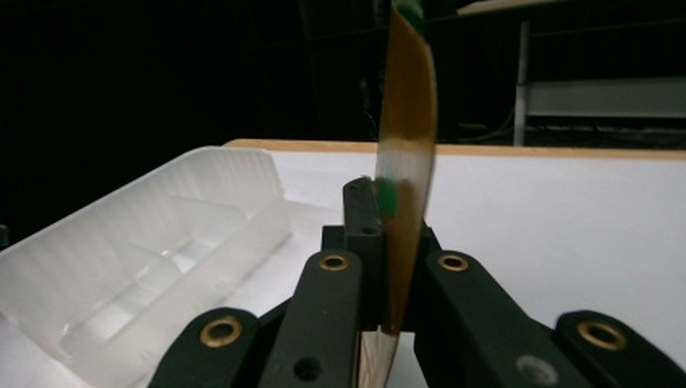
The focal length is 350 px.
i need the depth for the surface at (502,277)
Answer:
0.271m
Need the camera-distance difference: the surface at (204,164) minus the surface at (683,206).
Answer:
0.118m
Camera distance of the surface at (516,168)?
Answer:
0.401m
What depth does the camera see the surface at (437,164) at?
Answer:
0.452m
Give the depth of the surface at (555,156) relative to the camera.
Answer:
0.411m
From the surface at (555,156), how far is the surface at (646,160)?
Answer:
0.082m
i need the depth for the surface at (646,160)
Answer:
0.361m
So how far is the surface at (502,277) from the surface at (516,168)?
Answer:
0.177m
